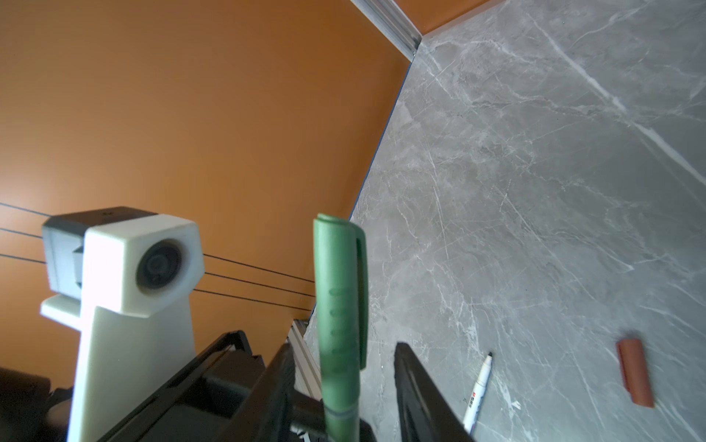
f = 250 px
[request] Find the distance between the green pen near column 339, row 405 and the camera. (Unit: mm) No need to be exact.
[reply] 75
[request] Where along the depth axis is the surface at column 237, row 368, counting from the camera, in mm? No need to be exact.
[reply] 119
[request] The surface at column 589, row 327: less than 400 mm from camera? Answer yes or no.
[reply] Yes.
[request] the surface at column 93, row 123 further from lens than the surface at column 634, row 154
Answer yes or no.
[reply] Yes.
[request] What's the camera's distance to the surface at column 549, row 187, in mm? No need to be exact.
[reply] 273
